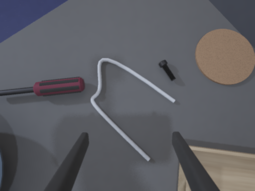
[request] Find the distance between the coaster at pixel (225, 57) and the camera. Answer in centimeters. Round it. Answer in a sentence.
[reply] In this image, the depth of the coaster at pixel (225, 57) is roughly 27 centimeters.
[request] The surface at (94, 47): less than 49 centimeters from camera? Write 1 for yes and 0 for no.
[reply] 1
[request] Let me know the depth of the bolt at pixel (167, 69). Answer in centimeters. Round it. Answer in a sentence.
[reply] The z-distance from the camera to the bolt at pixel (167, 69) is 26 centimeters.
[request] Kindly provide the distance between the screwdriver at pixel (50, 87) and the bolt at pixel (167, 69). Answer in centimeters. Round it. Answer in a sentence.
[reply] In the real scene, the screwdriver at pixel (50, 87) and the bolt at pixel (167, 69) are separated by 17 centimeters, point to point.
[request] Report the depth value at the surface at (198, 141). Answer in centimeters. Round it. Answer in a sentence.
[reply] The distance from the camera to the surface at (198, 141) is 25 centimeters.
[request] How far off is the surface at (226, 58) from whoever took this picture, in centimeters? Round it. Answer in a sentence.
[reply] The distance between the lens and the surface at (226, 58) is 27 centimeters.
[request] Tell me the distance from the camera to the screwdriver at pixel (50, 87). Answer in centimeters. Round it. Answer in a sentence.
[reply] The scene depth at the screwdriver at pixel (50, 87) is 24 centimeters.
[request] what is distance of the surface at (153, 185) to the camera
Answer in centimeters. Round it. Answer in a sentence.
[reply] The camera is separated from the surface at (153, 185) by 24 centimeters.
